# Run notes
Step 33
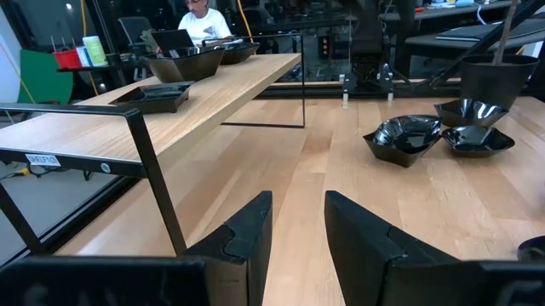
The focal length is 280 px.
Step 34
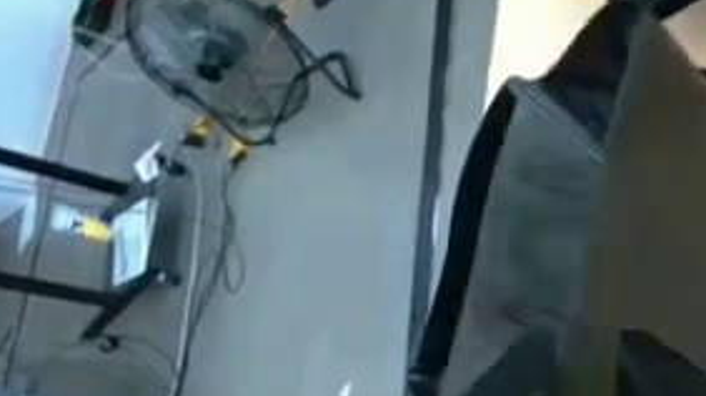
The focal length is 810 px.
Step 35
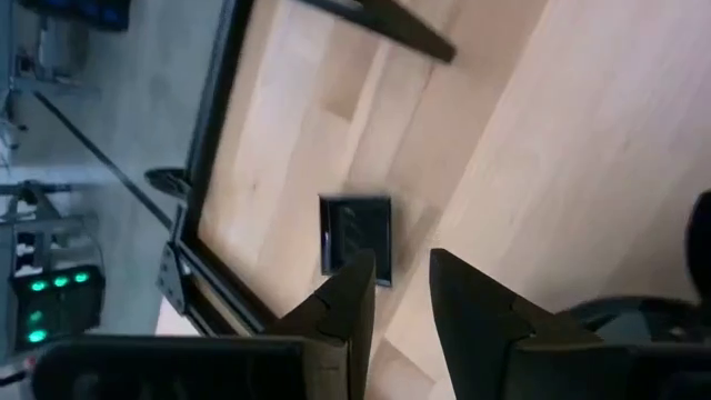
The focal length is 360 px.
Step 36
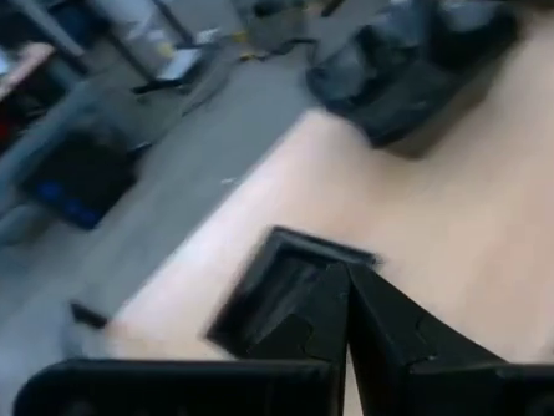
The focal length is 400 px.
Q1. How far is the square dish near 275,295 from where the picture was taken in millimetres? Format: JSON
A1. {"result_mm": 190}

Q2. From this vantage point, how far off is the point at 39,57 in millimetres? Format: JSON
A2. {"result_mm": 2453}

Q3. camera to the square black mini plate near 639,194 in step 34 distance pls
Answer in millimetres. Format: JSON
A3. {"result_mm": 109}

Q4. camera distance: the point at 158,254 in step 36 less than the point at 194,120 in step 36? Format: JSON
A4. {"result": true}

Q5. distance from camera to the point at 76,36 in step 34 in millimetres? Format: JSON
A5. {"result_mm": 4709}

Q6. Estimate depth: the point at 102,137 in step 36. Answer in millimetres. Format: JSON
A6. {"result_mm": 2855}

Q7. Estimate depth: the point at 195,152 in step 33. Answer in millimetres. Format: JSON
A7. {"result_mm": 513}

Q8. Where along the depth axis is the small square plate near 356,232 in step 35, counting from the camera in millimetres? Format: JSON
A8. {"result_mm": 272}

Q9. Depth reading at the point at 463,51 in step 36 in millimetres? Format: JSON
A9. {"result_mm": 181}

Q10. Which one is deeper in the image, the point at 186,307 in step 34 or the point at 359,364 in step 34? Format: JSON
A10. {"result": "point at 186,307 in step 34"}

